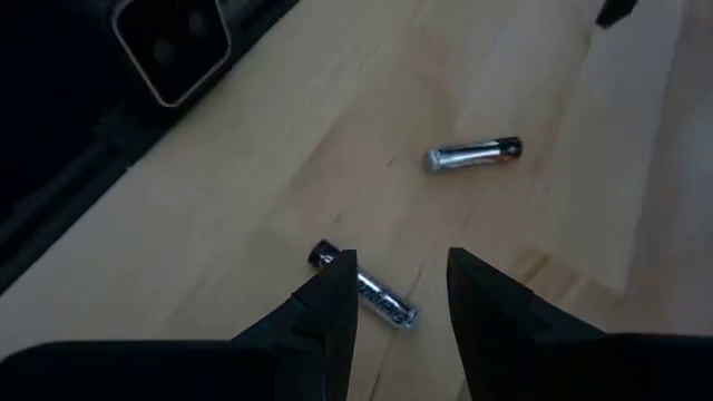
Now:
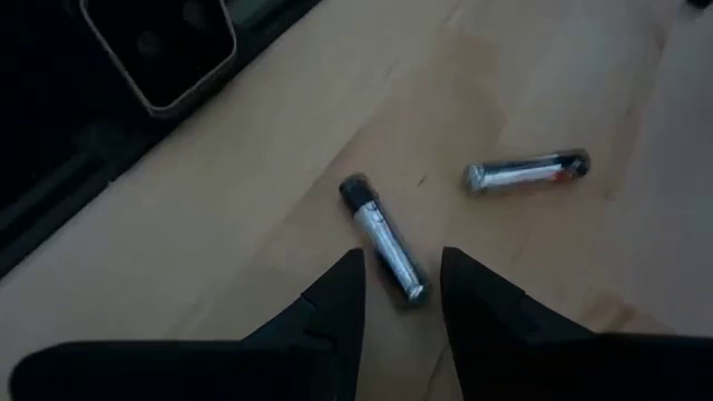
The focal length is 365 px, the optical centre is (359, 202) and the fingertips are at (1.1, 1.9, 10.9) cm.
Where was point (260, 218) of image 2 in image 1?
[258, 197]
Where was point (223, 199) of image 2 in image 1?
[226, 182]
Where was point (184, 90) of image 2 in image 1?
[189, 87]
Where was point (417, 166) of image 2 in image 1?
[386, 148]
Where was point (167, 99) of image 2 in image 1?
[176, 95]
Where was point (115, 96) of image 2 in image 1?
[124, 92]
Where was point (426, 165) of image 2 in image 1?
[394, 146]
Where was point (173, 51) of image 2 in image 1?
[181, 55]
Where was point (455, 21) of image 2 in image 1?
[419, 19]
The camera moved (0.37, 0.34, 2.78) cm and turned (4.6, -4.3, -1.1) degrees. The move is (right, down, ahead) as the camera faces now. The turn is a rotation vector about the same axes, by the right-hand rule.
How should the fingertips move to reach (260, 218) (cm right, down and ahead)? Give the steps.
In image 1: (258, 197)
Lens distortion: small
Without the rotation = (258, 197) rotated by (-4.6, 4.3, 1.1) degrees = (287, 225)
Shift in x = 287 - 260 = 27 px
Pixels from centre = 287 - 359 = -72 px
Depth = (focal length * move right - pixels from centre * move ahead) / shift = (365 * 0.37 - (-72) * 2.78) / 27 = (135.05 - (-200.16)) / 27 = 335.21 / 27 = 12.4 cm
Right of the camera = (x - centre x) * depth / focal length = (260 - 359) * 12.4 / 365 = -3.4 cm
Down from the camera = (y - centre y) * depth / focal length = (218 - 202) * 12.4 / 365 = 0.5 cm
Offset = (right, down, depth) - fingertips = (-3.4, 0.5, 12.4) - (1.1, 1.9, 10.9) = (-4.5, -1.4, 1.5) cm
If I closed now, would that point be between the fingertips? no
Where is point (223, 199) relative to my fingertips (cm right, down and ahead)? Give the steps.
In image 1: (226, 182)
Lens distortion: small
Without the rotation = (226, 182) rotated by (-4.6, 4.3, 1.1) degrees = (257, 209)
Shift in x = 257 - 223 = 34 px
Pixels from centre = 257 - 359 = -102 px
Depth = (focal length * move right - pixels from centre * move ahead) / shift = (365 * 0.37 - (-102) * 2.78) / 34 = (135.05 - (-283.56)) / 34 = 418.61 / 34 = 12.3 cm
Right of the camera = (x - centre x) * depth / focal length = (223 - 359) * 12.3 / 365 = -4.6 cm
Down from the camera = (y - centre y) * depth / focal length = (199 - 202) * 12.3 / 365 = -0.1 cm
Offset = (right, down, depth) - fingertips = (-4.6, -0.1, 12.3) - (1.1, 1.9, 10.9) = (-5.7, -2.0, 1.4) cm
If I closed now, would that point be between the fingertips? no
